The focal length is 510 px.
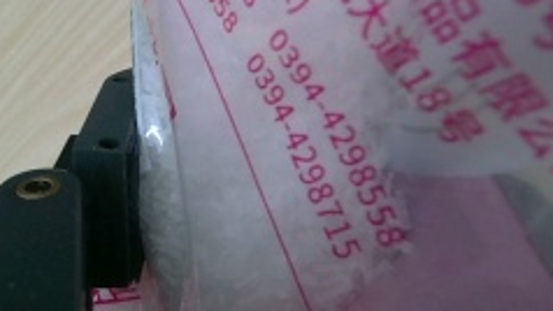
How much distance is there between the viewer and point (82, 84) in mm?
204

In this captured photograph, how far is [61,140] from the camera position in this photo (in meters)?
0.196

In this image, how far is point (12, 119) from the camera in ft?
0.674

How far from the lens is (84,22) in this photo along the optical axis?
0.716 feet

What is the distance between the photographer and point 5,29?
228 mm

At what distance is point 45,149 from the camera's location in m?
0.196

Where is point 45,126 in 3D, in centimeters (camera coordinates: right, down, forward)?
(-9.7, -1.2, 20.0)

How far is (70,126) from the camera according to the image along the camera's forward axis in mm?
197

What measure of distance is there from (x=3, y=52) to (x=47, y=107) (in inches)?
1.86

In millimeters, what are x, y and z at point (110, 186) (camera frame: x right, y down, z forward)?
(-24, 5, 72)

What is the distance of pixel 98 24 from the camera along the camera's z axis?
21.6cm

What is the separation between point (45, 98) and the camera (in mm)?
206

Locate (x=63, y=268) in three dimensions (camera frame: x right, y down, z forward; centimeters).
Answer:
(-2.3, 1.2, 5.3)

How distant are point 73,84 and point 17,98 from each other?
29 mm
